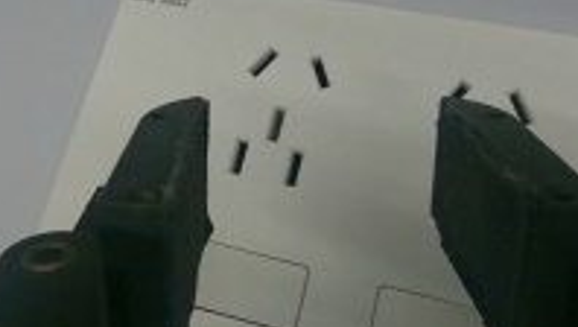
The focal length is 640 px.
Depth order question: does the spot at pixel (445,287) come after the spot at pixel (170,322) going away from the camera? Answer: Yep.
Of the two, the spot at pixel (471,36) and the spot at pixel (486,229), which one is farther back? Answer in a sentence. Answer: Depth comparison of the spot at pixel (471,36) and the spot at pixel (486,229): the farther is the spot at pixel (471,36).
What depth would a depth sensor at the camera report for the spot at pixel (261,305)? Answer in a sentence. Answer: Judging by eye, the spot at pixel (261,305) is 13.4 centimetres from the camera.
